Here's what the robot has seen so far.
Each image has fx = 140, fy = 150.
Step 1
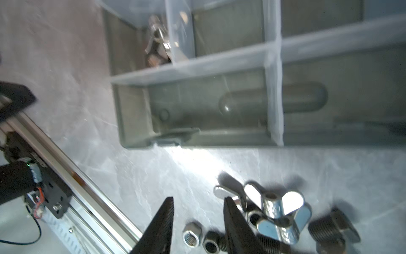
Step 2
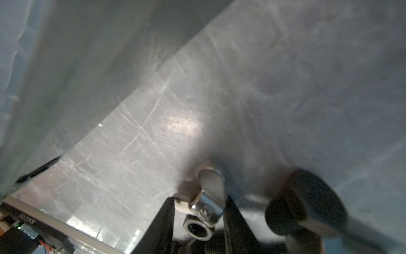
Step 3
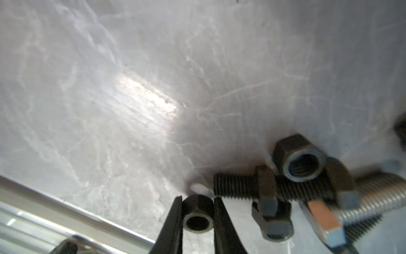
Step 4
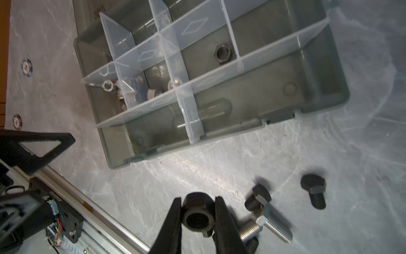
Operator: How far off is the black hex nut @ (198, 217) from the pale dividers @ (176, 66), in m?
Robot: About 0.154 metres
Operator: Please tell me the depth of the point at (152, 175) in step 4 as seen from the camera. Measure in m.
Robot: About 0.254 metres
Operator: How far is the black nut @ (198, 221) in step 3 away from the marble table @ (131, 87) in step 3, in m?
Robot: About 0.089 metres
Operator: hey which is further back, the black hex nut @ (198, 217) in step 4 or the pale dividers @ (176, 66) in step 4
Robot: The pale dividers
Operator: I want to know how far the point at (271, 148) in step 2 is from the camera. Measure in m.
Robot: About 0.070 metres
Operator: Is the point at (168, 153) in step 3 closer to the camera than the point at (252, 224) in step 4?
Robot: Yes
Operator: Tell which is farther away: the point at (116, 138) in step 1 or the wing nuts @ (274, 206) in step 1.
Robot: The point at (116, 138) in step 1
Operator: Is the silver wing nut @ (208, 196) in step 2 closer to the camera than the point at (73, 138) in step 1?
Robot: Yes
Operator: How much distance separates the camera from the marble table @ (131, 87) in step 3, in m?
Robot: About 0.077 metres
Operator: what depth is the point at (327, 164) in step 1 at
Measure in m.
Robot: About 0.136 metres
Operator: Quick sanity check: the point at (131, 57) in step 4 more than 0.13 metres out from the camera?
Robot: Yes
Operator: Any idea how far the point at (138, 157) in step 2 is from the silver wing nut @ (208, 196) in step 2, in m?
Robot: About 0.056 metres
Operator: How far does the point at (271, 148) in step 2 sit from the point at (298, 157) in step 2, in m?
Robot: About 0.012 metres
